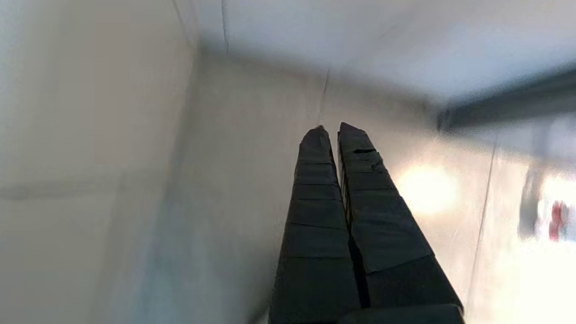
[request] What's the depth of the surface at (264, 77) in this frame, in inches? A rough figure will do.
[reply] Approximately 40 in.
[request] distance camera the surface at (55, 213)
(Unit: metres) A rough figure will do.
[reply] Approximately 0.39 m.
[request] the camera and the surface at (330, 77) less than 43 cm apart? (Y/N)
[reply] N.
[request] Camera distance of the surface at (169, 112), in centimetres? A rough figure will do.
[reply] Approximately 74 cm.
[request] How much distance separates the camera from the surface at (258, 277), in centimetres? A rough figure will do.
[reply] Approximately 103 cm.
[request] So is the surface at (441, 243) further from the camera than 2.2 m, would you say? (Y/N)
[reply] N.
